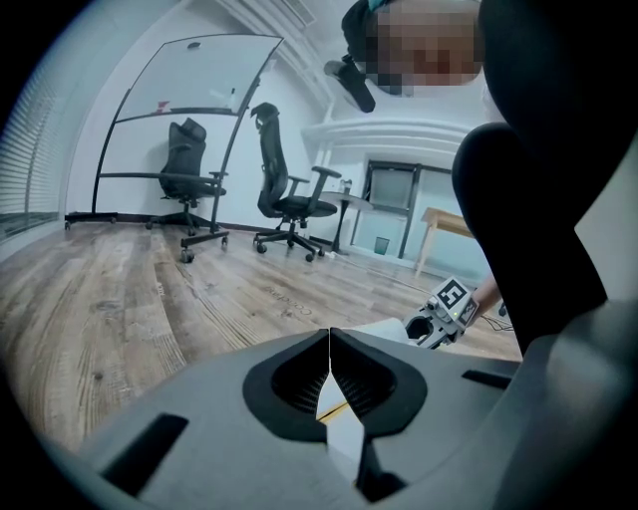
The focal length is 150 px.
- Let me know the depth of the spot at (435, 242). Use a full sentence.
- From the lens, the spot at (435, 242) is about 2.12 m away.
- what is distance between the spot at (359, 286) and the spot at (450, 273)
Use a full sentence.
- From the spot at (359, 286) to the spot at (450, 273) it is 2.23 m.
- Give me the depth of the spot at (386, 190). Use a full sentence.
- Measured from the camera, the spot at (386, 190) is 2.50 m away.
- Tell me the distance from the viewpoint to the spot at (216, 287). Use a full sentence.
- The spot at (216, 287) appears at a camera distance of 0.42 m.
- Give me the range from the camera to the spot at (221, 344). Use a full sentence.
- From the viewpoint of this photo, the spot at (221, 344) is 0.23 m away.
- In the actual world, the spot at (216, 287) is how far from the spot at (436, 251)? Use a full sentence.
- The vector from the spot at (216, 287) to the spot at (436, 251) has a length of 2.75 m.
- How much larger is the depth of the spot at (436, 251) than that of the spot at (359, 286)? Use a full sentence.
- The spot at (436, 251) is more remote from the camera than the spot at (359, 286) by 1.35 m.
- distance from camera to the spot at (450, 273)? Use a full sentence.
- The spot at (450, 273) has a depth from the camera of 2.01 m.
